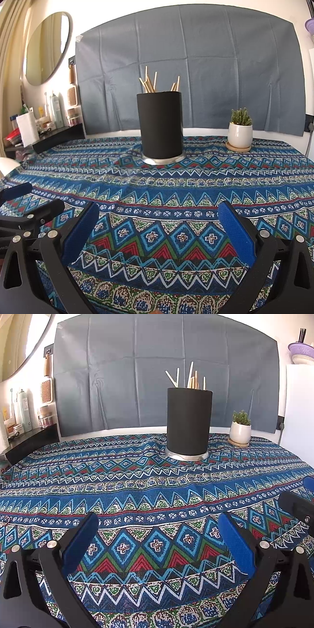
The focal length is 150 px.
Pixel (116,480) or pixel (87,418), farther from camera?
pixel (87,418)
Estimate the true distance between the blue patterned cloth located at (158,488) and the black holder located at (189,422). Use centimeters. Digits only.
16.3
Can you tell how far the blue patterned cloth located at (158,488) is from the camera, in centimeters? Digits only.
24.6
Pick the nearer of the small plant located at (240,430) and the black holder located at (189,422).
black holder
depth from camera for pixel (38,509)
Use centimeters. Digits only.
18.6
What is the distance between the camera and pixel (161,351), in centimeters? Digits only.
46.5
